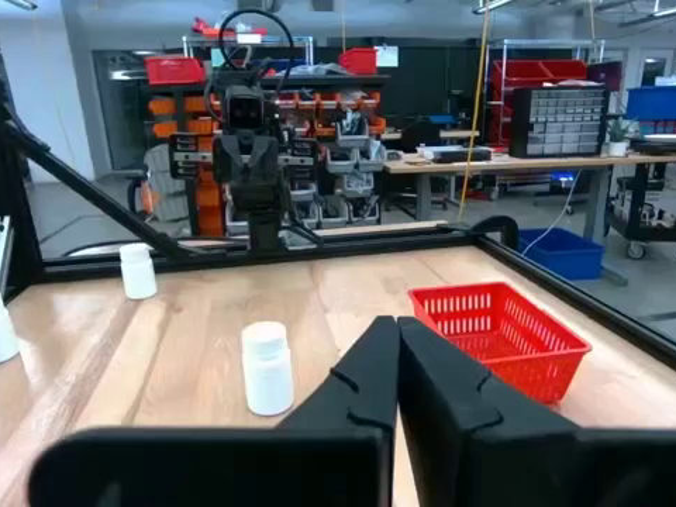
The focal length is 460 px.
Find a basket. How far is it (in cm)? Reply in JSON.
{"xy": [489, 321], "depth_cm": 49.5}
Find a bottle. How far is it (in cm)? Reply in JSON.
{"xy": [138, 273], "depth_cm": 61.0}
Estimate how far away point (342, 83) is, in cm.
223.0
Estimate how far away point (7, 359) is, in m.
0.477
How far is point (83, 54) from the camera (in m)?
4.344
